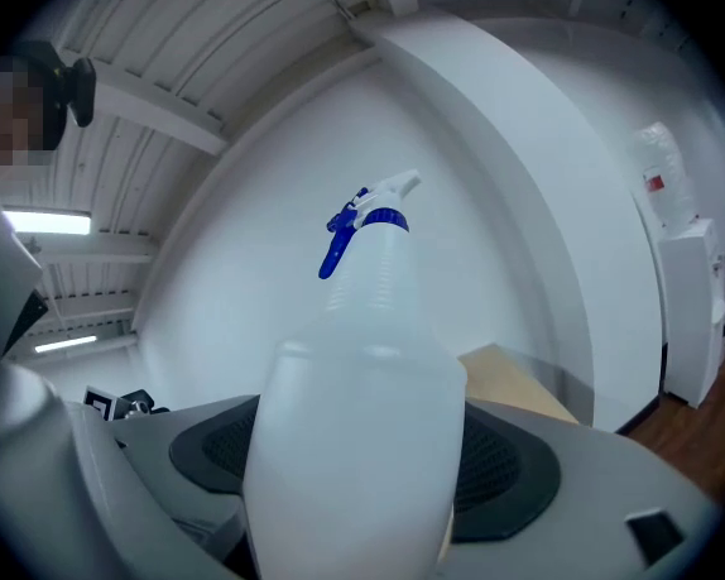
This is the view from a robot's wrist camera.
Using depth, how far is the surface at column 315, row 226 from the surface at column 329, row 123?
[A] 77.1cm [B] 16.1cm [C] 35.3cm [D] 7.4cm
[A]
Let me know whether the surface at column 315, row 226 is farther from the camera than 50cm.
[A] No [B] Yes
[B]
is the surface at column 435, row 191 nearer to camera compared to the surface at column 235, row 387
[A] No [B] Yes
[B]
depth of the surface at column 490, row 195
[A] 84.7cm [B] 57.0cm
[A]
